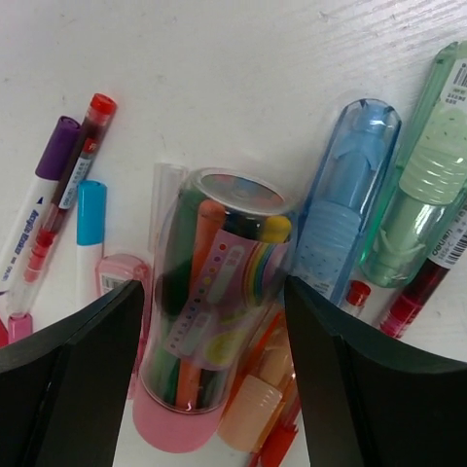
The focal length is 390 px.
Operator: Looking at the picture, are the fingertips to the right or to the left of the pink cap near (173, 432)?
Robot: right
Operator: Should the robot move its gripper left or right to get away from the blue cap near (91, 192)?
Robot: right
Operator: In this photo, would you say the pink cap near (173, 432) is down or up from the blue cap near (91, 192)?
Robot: down
